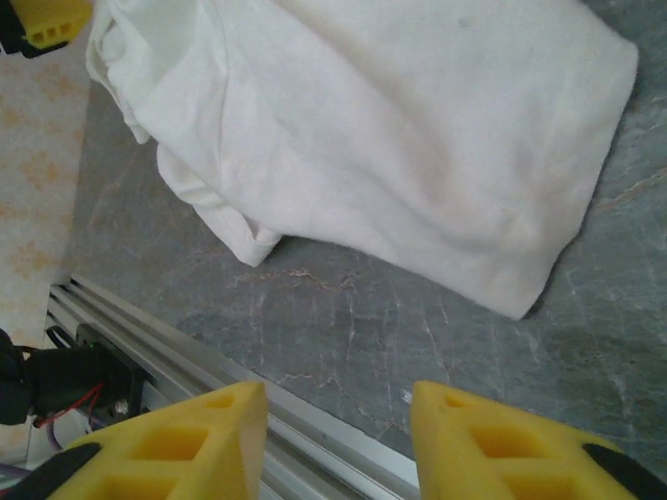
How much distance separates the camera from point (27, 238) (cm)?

63.7

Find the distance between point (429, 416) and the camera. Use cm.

7.6

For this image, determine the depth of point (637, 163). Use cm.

12.6

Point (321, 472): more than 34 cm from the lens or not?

no

